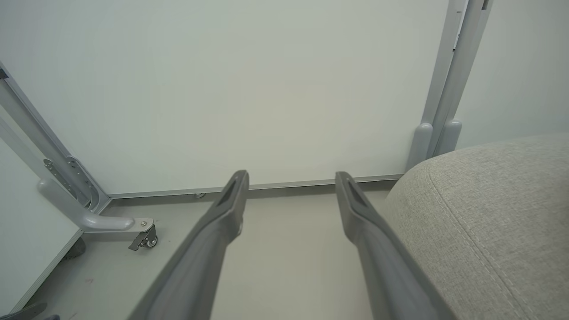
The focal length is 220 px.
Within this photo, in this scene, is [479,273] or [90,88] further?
[90,88]

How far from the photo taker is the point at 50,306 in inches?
19.76

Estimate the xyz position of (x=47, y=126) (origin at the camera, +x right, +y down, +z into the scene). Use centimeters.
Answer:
(-62.3, -8.8, 54.2)

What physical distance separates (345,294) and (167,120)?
566 mm

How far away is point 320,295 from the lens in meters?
0.456

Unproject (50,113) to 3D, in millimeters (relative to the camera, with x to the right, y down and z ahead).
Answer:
(-595, -117, 522)

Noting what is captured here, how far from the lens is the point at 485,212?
0.193 metres

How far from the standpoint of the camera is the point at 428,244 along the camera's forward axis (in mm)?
218

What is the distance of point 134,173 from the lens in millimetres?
634

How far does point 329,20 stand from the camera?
1.298 ft

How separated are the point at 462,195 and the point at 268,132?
40.4 centimetres

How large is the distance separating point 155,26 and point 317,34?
30.9 cm

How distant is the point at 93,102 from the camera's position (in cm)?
50.2

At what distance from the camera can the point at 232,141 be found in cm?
55.9

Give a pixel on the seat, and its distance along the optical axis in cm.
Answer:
(489,200), 19.9 cm

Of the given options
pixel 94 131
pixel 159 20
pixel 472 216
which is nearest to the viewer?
pixel 472 216

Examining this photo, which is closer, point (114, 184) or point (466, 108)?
point (466, 108)

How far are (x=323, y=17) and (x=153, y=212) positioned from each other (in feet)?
2.449
